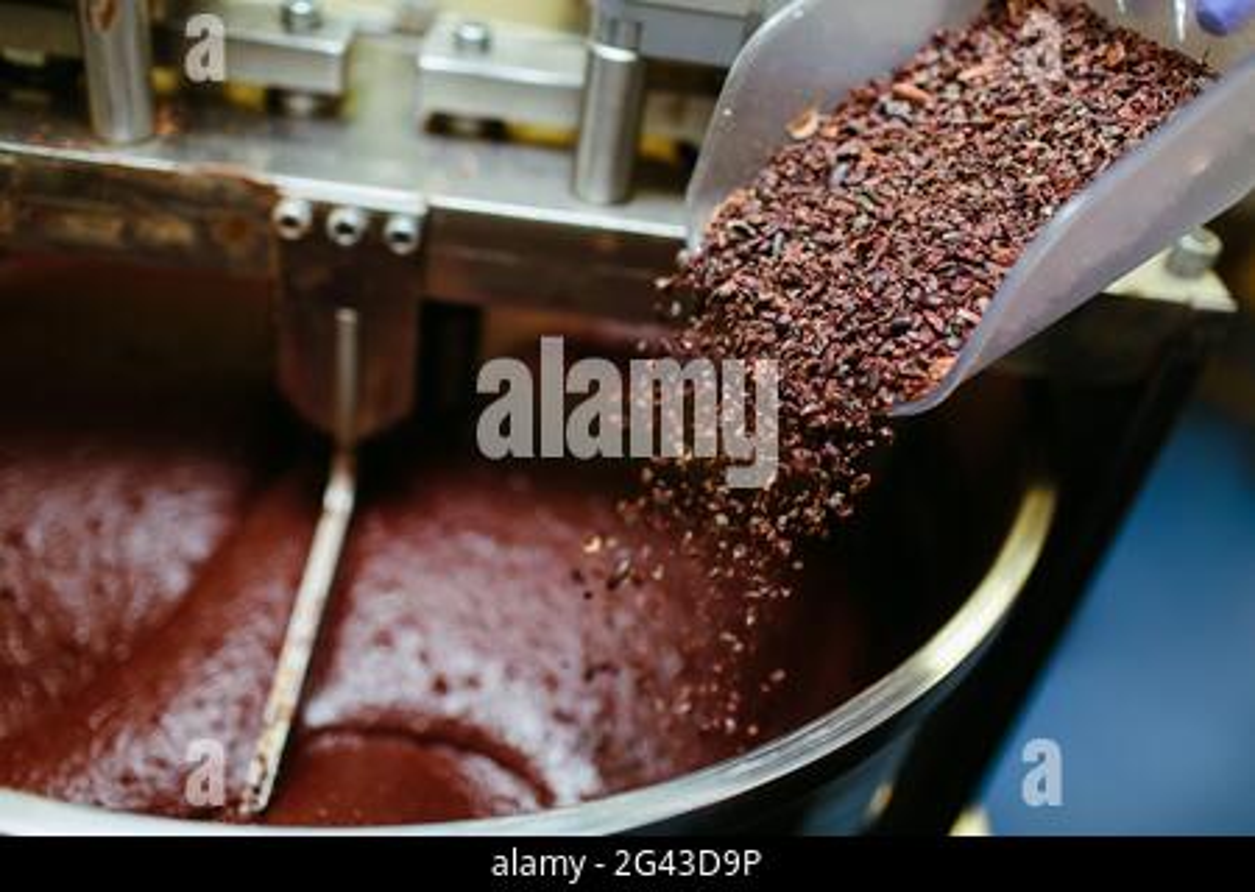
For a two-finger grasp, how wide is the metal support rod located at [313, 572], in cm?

Approximately 0.9 centimetres

